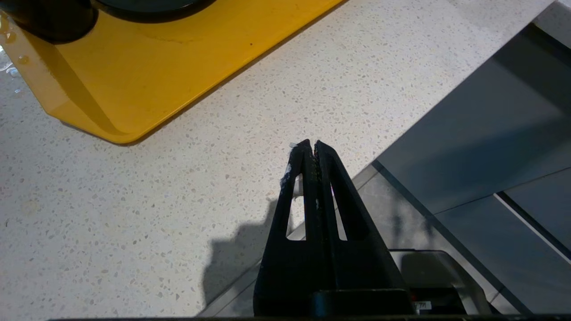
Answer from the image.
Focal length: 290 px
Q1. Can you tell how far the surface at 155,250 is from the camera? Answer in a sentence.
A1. From where the picture was taken, the surface at 155,250 is about 26 cm away.

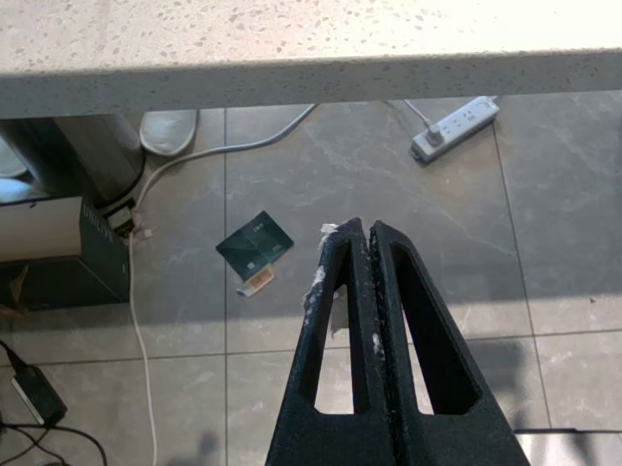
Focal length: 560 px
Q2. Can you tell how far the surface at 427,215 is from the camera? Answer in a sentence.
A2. From where the picture was taken, the surface at 427,215 is about 118 cm away.

